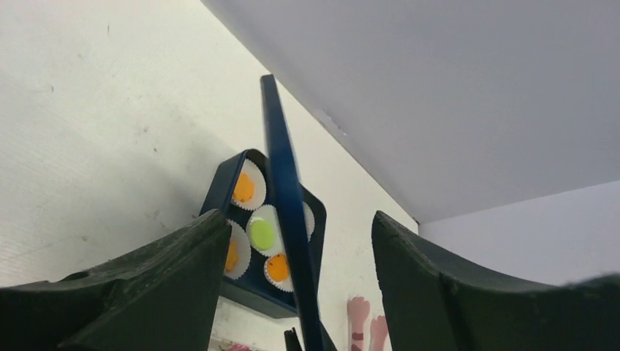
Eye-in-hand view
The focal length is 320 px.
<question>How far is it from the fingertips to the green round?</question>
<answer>The gap is 33.3 cm.</answer>
